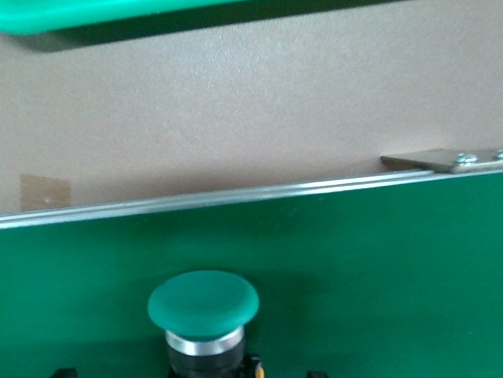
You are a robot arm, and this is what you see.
Q1. Check the length of the green-capped button at x=202, y=304.
A1. Around 4 cm, longest side.

Q2. Which is nearer to us in this shot, the green-capped button at x=202, y=304 or the green tray at x=8, y=14?
A2. The green-capped button is closest.

Q3. How far apart, point to point, are the green-capped button at x=202, y=304 and the green tray at x=8, y=14?
A3. The distance is about 16 cm.

